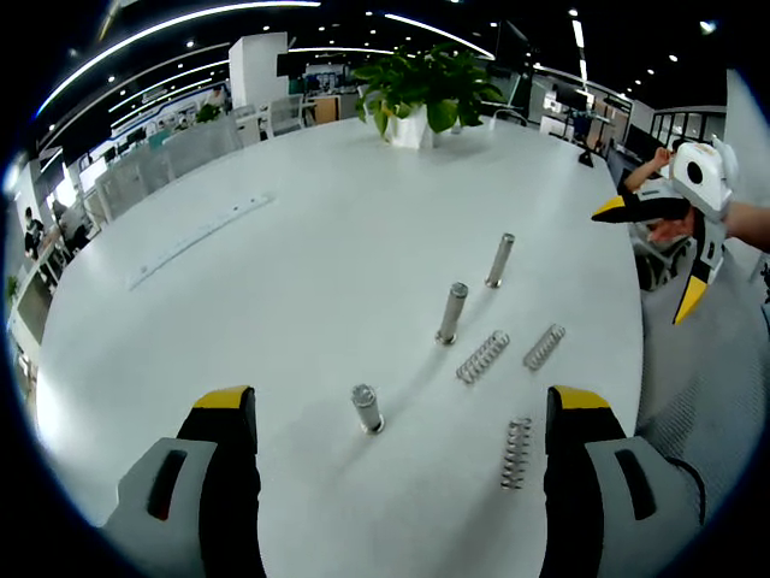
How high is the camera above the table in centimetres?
17.4
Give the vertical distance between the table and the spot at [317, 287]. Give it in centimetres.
0.0
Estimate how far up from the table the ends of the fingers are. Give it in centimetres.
5.1
